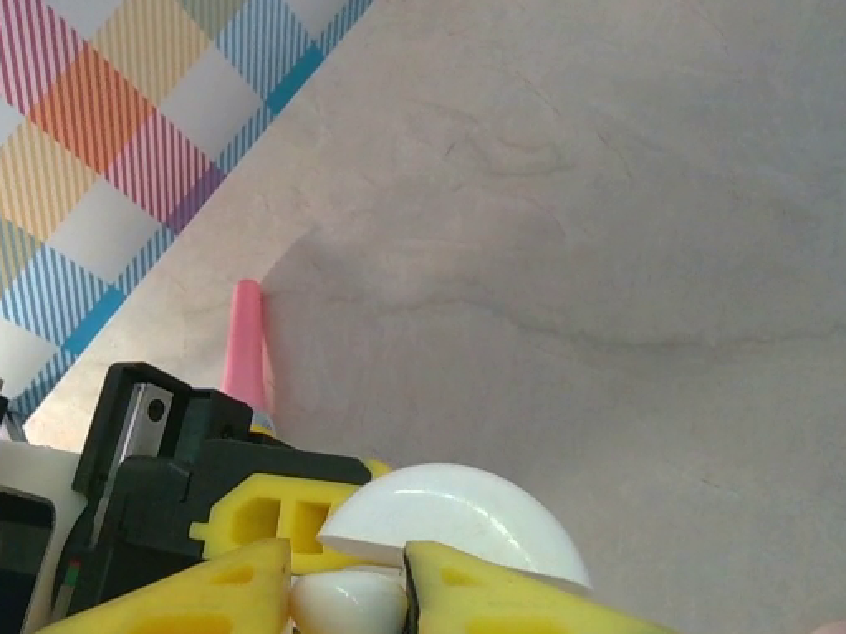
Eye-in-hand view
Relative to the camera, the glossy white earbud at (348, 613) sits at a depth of 3.2 inches.
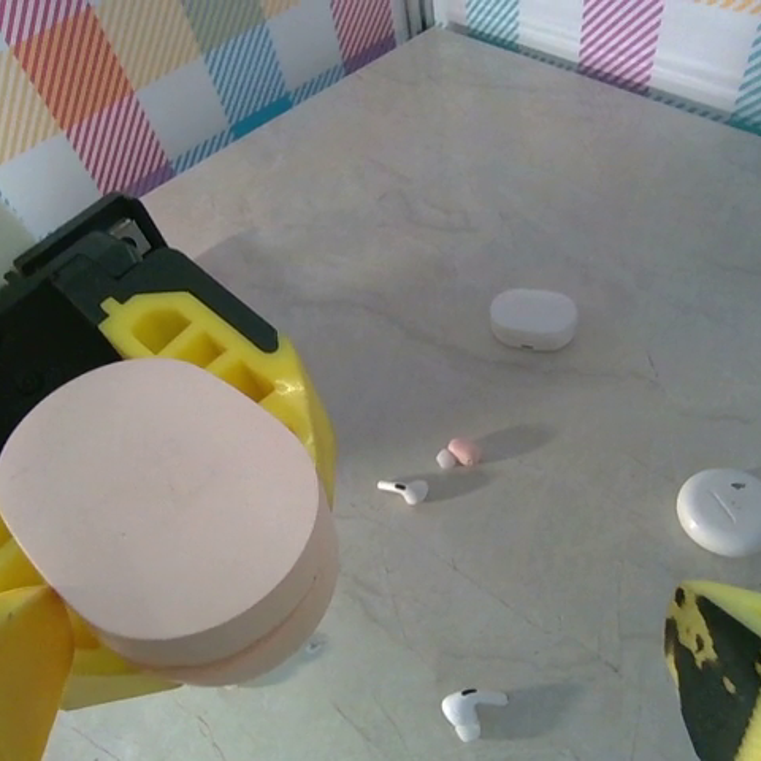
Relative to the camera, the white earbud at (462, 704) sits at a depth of 12.0 inches.
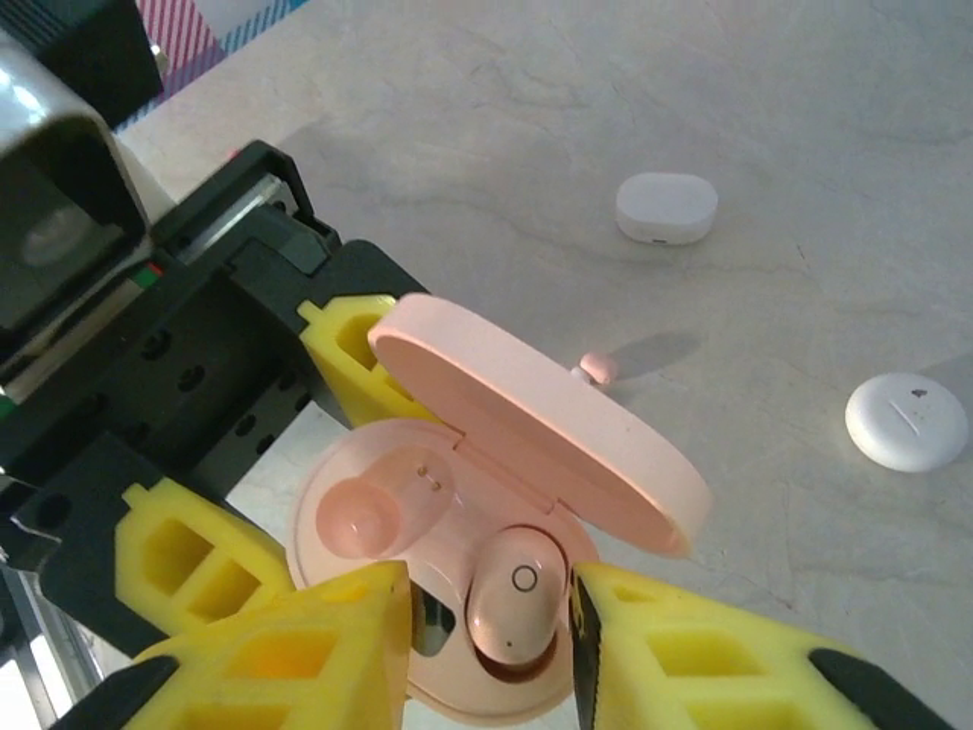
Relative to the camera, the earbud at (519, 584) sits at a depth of 3.8 inches.
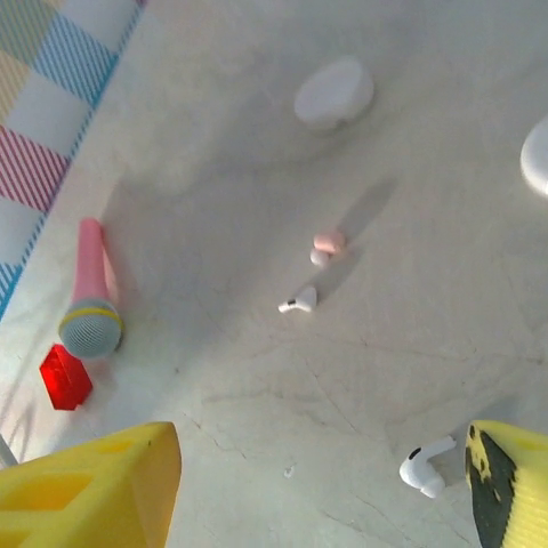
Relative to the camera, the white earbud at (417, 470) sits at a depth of 8.7 inches.
